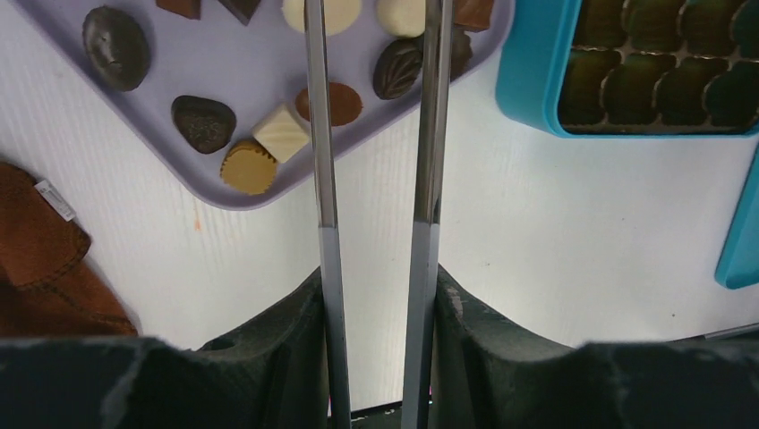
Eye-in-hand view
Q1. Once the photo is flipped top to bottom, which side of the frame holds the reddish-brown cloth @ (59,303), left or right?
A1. left

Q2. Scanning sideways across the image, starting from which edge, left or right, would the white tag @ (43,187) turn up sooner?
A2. left

